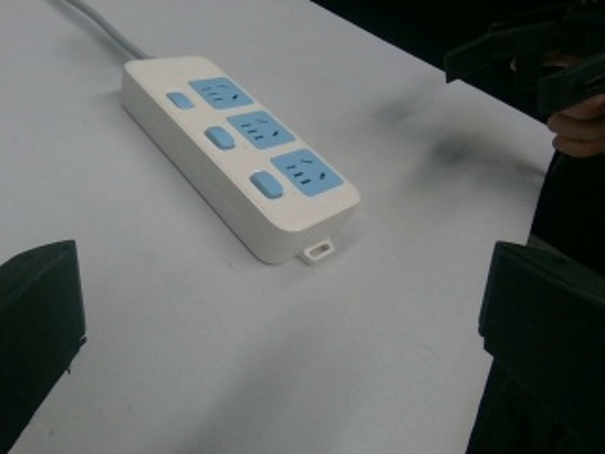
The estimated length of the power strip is 175 mm.
